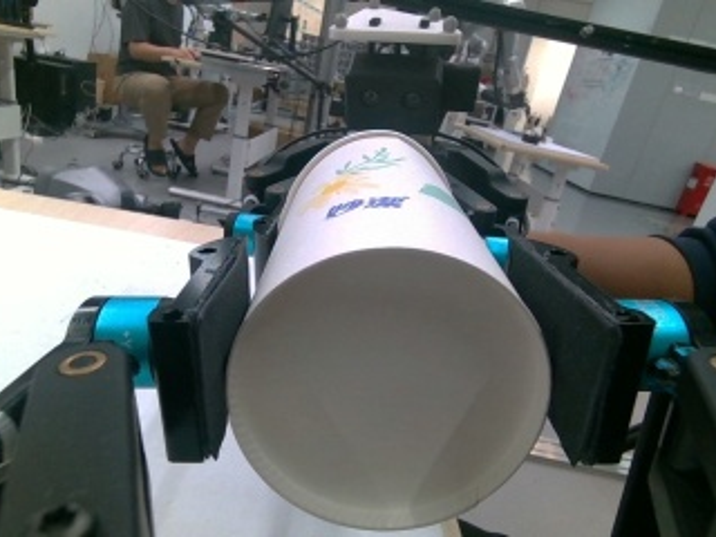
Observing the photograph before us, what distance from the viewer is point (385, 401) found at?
0.079m

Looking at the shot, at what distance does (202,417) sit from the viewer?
0.077 metres

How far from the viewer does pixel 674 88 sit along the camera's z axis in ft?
14.027

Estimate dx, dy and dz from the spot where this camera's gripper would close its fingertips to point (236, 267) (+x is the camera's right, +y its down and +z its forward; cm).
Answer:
(-2.7, -0.8, -2.3)

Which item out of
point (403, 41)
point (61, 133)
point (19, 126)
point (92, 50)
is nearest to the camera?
point (403, 41)

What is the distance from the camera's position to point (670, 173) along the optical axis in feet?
14.581

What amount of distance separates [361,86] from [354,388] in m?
0.160

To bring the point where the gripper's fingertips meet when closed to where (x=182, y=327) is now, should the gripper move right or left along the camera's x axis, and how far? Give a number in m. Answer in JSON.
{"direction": "left", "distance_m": 0.030}

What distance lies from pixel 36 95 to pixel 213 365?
4297 mm

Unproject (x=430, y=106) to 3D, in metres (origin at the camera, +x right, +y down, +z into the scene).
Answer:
(0.031, -0.069, 0.207)

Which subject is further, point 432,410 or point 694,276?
point 694,276

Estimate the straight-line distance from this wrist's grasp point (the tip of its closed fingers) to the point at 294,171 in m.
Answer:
0.112

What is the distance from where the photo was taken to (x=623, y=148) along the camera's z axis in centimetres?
447.0

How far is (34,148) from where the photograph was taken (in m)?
3.003

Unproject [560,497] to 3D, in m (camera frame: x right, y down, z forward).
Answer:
(0.426, 0.485, 1.042)

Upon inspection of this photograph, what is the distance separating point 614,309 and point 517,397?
20mm

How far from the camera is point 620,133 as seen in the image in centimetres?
444.0

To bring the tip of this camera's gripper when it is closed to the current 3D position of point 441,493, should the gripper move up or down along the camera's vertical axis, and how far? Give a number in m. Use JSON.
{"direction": "down", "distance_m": 0.031}

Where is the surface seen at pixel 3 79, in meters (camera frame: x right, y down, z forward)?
(-1.677, -0.895, 2.195)

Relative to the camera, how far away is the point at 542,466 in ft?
3.691

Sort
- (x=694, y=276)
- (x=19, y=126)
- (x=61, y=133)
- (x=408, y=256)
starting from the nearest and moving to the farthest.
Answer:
(x=408, y=256) < (x=694, y=276) < (x=19, y=126) < (x=61, y=133)

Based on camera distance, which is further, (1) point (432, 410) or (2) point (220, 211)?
(2) point (220, 211)

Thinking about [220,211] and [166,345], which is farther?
[220,211]

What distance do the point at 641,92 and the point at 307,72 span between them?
3.926 metres

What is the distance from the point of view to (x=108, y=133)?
386.9 centimetres

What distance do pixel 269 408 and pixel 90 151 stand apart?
3.799 m

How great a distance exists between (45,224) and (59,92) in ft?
12.959
